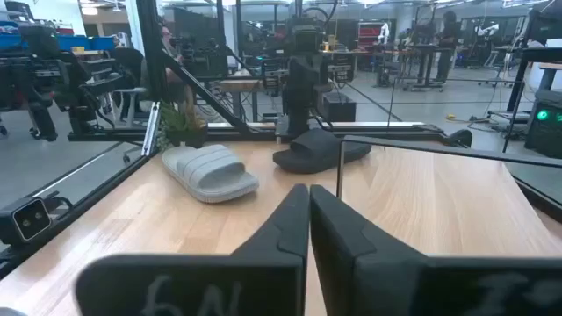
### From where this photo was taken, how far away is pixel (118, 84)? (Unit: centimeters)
75.9 cm.

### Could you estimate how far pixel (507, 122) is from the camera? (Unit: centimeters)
Pixel (507, 122) sits about 370.3 cm away.

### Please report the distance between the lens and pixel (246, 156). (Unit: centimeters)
I'd estimate 66.7 cm.

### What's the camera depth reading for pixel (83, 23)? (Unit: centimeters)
It's 364.3 cm away.

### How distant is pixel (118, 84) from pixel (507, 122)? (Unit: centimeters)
452.1 cm or so.

